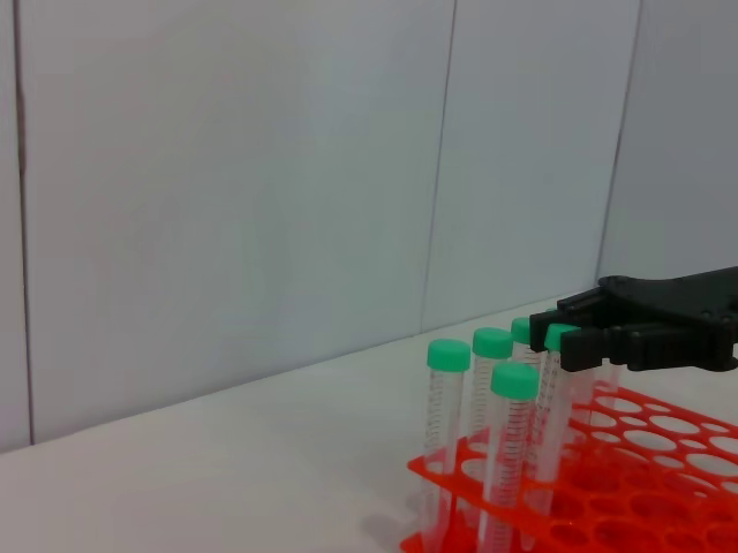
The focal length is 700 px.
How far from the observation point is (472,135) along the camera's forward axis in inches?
27.13

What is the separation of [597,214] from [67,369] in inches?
27.19

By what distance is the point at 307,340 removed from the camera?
60.0 cm

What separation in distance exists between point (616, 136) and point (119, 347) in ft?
2.237

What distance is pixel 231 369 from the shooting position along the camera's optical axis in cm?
54.8

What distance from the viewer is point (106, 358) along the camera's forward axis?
471 millimetres

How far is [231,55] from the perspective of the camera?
48.1 centimetres

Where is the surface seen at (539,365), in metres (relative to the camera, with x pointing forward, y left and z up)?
(0.385, -0.097, -0.047)

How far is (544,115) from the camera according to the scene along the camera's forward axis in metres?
0.771

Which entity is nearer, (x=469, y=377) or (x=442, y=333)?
(x=469, y=377)

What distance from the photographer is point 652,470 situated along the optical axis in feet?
1.211

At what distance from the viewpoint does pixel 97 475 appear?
415 mm

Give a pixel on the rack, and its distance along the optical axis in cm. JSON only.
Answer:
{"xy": [646, 461], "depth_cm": 38.3}

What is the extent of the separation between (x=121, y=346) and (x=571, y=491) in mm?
301

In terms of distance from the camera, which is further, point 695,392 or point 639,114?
point 639,114

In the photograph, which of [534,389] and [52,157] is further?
[52,157]

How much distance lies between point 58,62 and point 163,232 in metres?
0.123

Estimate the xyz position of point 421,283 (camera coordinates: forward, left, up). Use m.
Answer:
(0.692, -0.059, -0.004)
